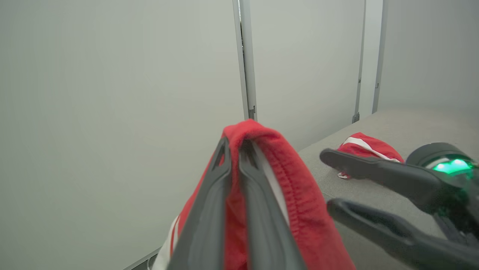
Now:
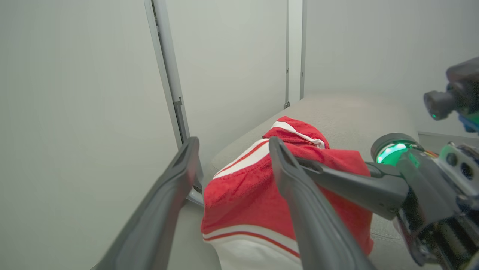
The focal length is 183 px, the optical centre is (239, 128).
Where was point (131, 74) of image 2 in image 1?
[221, 86]
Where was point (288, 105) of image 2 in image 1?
[358, 117]
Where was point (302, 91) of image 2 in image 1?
[375, 103]
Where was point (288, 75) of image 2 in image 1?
[360, 85]
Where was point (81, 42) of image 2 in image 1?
[191, 63]
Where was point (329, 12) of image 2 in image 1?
[415, 20]
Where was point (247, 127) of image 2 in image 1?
[311, 137]
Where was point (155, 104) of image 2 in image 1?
[235, 111]
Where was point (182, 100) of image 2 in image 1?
[256, 109]
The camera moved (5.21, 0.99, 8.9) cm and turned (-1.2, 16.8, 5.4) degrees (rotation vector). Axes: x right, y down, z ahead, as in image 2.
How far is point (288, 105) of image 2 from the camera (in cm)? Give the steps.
In image 1: (358, 117)
Lens distortion: small
Without the rotation = (358, 117) rotated by (1.2, -16.8, -5.4) degrees = (291, 107)
Shift in x = 291 - 288 = 3 px, too small to triangulate
Estimated depth ≈ 162.4 cm
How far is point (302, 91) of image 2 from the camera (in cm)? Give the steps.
In image 1: (375, 103)
Lens distortion: small
Without the rotation = (375, 103) rotated by (1.2, -16.8, -5.4) degrees = (303, 94)
Shift in y = 94 - 91 = 3 px, too small to triangulate
Estimated depth ≈ 151.9 cm
